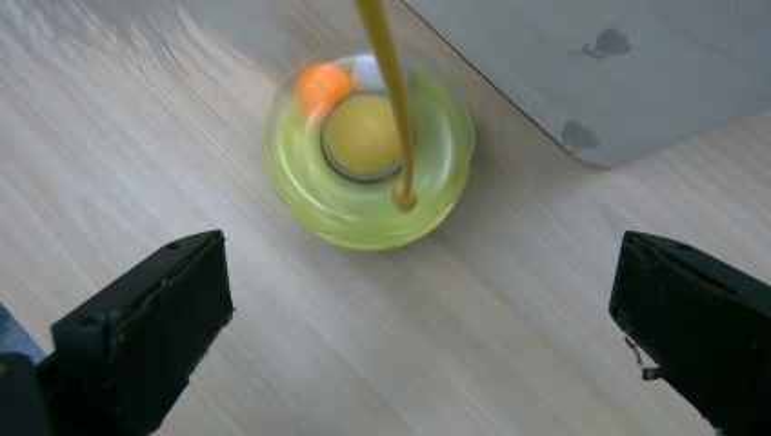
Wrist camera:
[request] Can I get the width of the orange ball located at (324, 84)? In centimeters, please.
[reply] About 2 cm
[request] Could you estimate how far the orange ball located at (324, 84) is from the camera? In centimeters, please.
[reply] About 16 cm
